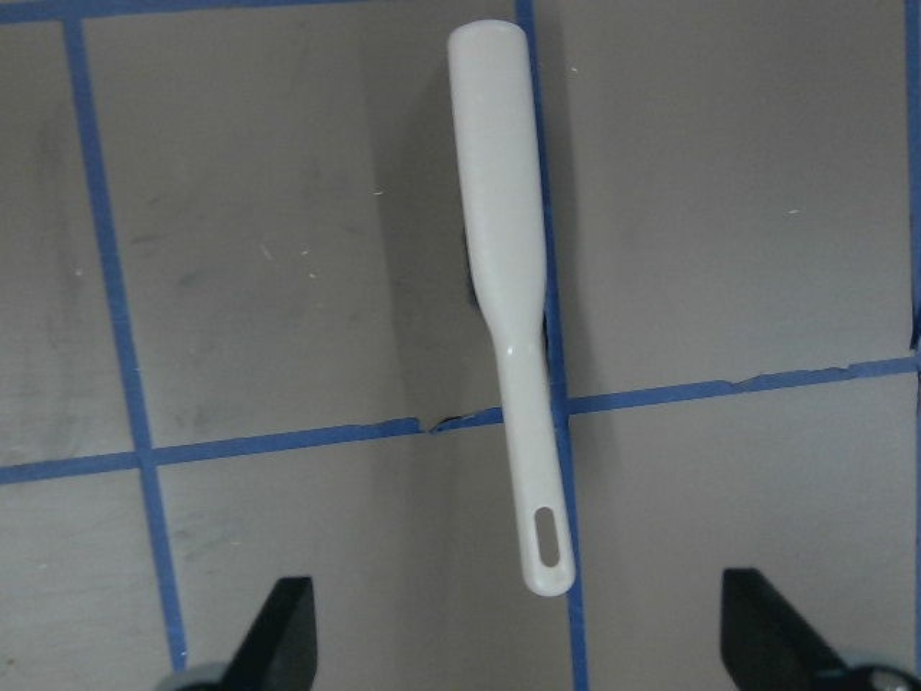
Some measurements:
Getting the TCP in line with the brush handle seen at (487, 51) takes 0.2 cm left and 18.1 cm up.
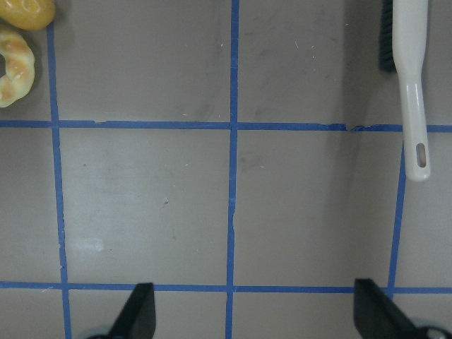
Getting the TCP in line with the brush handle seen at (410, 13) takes 19.7 cm right and 21.5 cm up.
